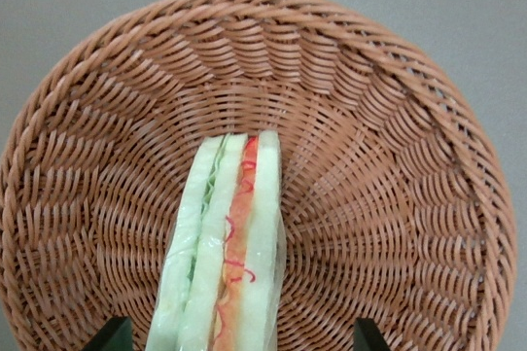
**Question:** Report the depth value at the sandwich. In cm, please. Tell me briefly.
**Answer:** 16.6 cm or so.

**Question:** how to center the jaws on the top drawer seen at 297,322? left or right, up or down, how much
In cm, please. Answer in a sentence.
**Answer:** The camera can't see the top drawer from here.

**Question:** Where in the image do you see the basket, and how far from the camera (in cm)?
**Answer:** 398,198, 23.7 cm

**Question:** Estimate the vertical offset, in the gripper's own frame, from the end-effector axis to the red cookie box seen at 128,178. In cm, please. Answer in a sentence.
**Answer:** I can't see the red cookie box here.

